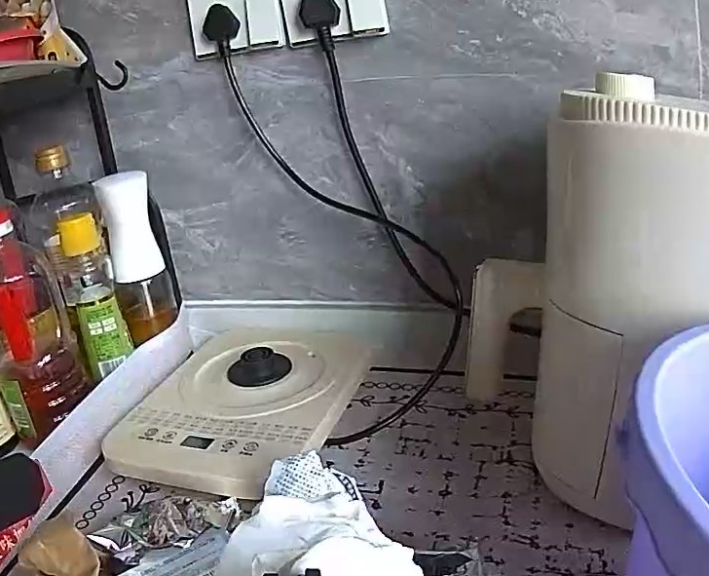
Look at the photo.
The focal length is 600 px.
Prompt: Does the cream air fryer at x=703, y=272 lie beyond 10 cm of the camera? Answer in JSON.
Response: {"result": true}

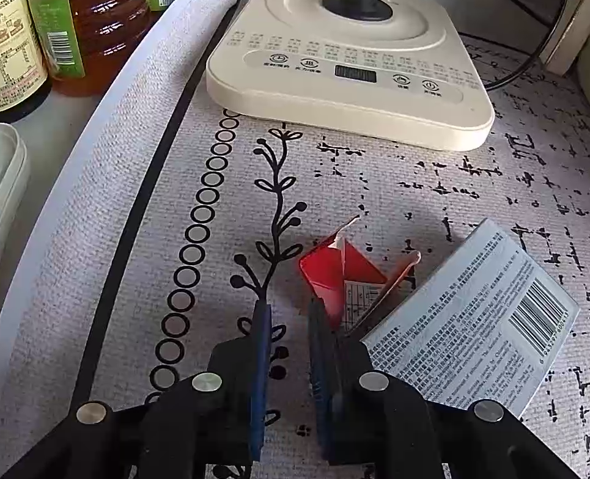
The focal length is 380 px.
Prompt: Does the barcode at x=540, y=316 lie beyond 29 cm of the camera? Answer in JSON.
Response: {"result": false}

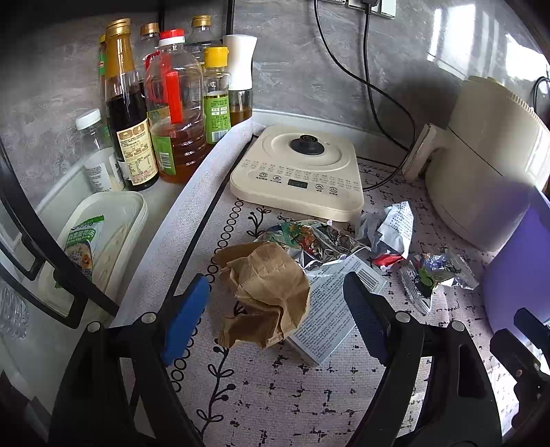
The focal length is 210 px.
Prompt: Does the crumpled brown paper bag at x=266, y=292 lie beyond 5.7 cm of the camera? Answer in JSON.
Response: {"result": true}

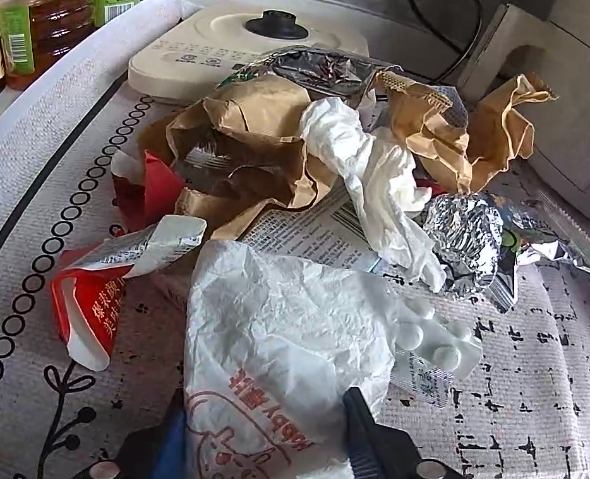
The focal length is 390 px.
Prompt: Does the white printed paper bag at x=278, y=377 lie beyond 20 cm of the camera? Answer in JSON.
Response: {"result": false}

